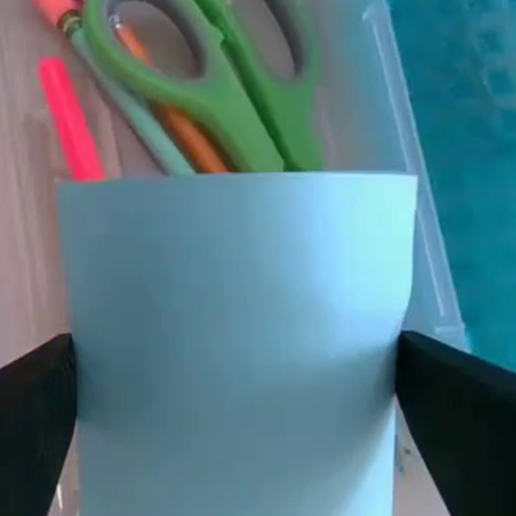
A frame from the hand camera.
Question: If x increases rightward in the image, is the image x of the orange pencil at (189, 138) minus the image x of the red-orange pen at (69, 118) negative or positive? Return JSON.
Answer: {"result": "positive"}

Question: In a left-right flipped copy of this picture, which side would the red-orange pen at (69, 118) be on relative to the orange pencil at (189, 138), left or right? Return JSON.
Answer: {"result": "right"}

